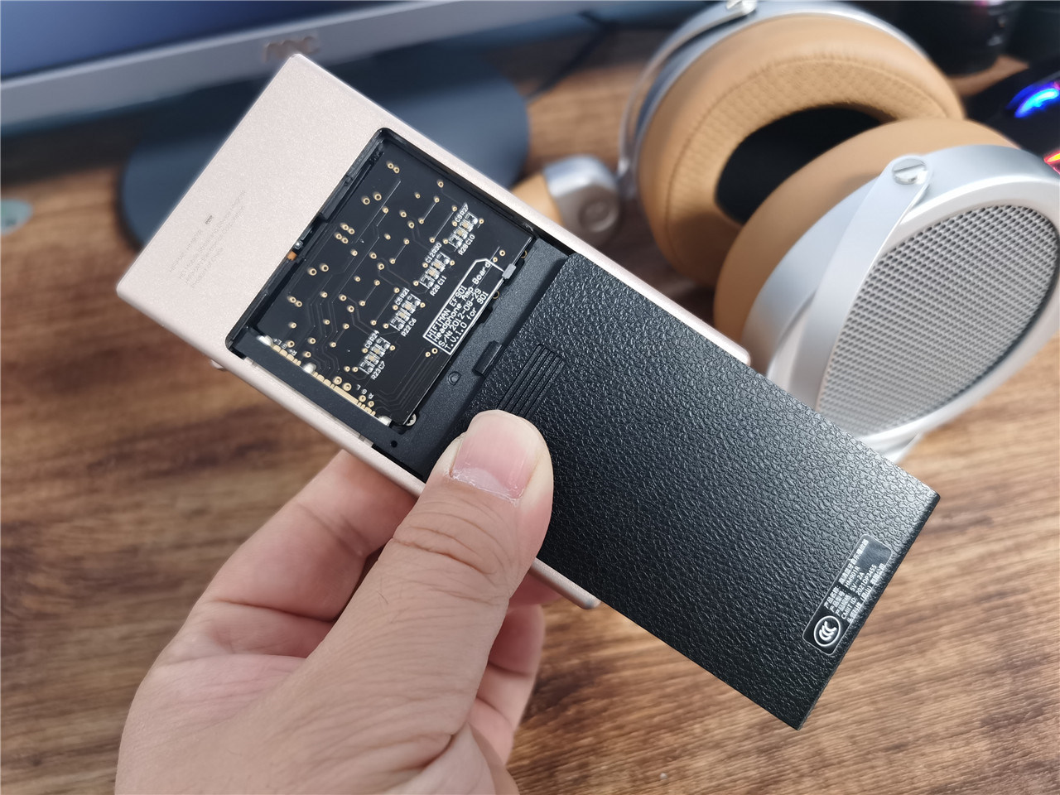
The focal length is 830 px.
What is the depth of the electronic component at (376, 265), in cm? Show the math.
Edges: (455, 181), (318, 383)
Real size ≈ 5.4 cm
Size in the image = √((455 - 318)² + (383 - 181)²) = 244 px
Distance from the camera = focal length × real size / size in the image = 830 × 5.4 / 244 = 18.4 cm
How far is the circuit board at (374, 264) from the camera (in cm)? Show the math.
Edges: (454, 180), (316, 381)
Real size ≈ 5.4 cm
Size in the image = √((454 - 316)² + (381 - 180)²) = 244 px
Distance from the camera = focal length × real size / size in the image = 830 × 5.4 / 244 = 18.4 cm
